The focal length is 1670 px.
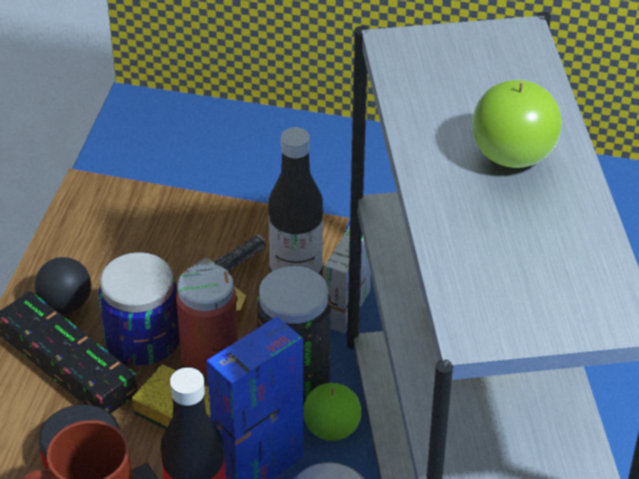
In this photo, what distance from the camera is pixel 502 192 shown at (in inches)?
55.19

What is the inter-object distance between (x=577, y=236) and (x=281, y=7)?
820mm

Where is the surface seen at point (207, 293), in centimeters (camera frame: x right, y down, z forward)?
(-11.8, 5.7, 175.4)

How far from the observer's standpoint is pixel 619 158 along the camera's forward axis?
2.091m

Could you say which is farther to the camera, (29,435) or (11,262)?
(11,262)

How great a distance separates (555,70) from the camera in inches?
59.70

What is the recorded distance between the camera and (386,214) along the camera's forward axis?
1.687 m

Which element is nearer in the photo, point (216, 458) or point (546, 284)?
point (546, 284)

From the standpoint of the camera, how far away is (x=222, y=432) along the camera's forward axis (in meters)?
1.657

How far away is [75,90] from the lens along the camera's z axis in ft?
10.560

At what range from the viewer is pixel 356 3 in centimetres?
205.8

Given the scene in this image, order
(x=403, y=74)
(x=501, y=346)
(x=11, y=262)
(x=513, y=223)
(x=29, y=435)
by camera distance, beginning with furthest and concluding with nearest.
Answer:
(x=11, y=262) > (x=29, y=435) > (x=403, y=74) > (x=513, y=223) > (x=501, y=346)

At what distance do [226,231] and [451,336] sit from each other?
0.745 meters

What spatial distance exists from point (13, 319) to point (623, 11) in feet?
2.614

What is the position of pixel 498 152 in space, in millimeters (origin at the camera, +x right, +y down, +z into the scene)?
(149, -73, 1389)

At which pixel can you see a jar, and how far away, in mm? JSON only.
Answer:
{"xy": [139, 308], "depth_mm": 1778}

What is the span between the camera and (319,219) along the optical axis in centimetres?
183.4

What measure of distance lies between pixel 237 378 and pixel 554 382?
29.8 centimetres
